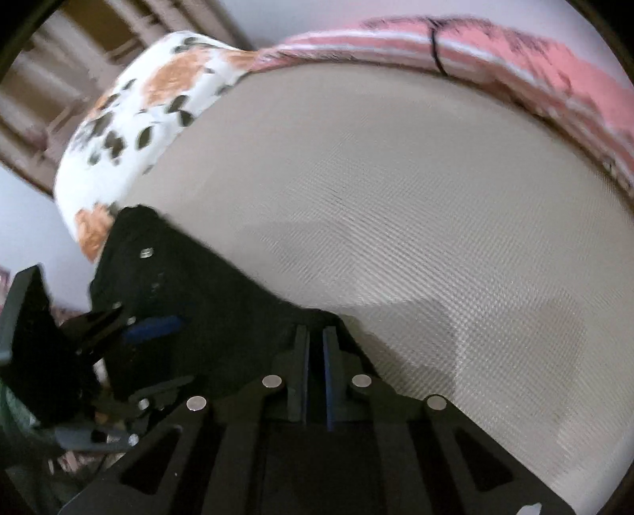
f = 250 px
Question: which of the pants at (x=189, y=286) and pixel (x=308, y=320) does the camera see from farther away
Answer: the pants at (x=189, y=286)

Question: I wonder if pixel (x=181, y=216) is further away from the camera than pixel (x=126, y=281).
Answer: yes

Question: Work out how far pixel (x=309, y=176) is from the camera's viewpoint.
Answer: 20.3 cm

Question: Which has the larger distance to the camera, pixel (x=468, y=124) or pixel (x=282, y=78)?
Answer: pixel (x=282, y=78)

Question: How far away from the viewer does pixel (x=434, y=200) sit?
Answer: 15.4 cm

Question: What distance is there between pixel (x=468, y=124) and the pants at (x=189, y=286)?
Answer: 27.4 cm

